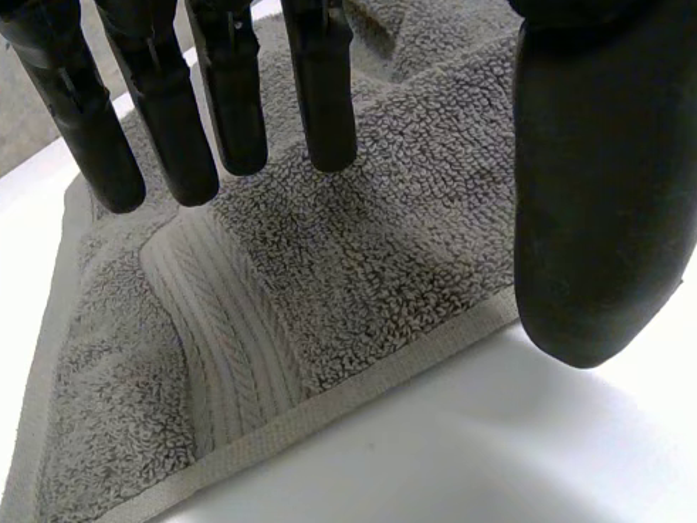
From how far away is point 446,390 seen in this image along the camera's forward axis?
0.428 feet

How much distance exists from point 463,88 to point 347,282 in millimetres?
75

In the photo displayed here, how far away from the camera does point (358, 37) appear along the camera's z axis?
319 millimetres

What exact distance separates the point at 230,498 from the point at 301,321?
0.161 feet

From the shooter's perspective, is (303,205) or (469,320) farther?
(303,205)

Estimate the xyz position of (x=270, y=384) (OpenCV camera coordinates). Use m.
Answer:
(-0.021, 0.032, 0.145)

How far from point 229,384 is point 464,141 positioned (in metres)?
0.10

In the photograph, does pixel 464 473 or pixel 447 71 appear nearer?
pixel 464 473

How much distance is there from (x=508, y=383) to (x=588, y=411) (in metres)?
0.02

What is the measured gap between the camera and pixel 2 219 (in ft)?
1.48

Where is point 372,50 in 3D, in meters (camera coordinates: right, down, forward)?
(0.013, -0.112, 0.301)

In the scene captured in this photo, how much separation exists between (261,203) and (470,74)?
0.08 m

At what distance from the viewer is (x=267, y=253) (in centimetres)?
17.4

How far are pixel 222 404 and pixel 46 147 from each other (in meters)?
0.56

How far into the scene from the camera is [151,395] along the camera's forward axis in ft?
0.52

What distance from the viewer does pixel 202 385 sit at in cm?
15.4

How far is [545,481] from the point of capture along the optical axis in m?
0.11

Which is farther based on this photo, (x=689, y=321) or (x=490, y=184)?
(x=490, y=184)

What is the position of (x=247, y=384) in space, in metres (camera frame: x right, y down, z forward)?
(-0.027, 0.033, 0.148)

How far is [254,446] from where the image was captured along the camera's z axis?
135 mm

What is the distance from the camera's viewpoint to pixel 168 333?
0.569 feet
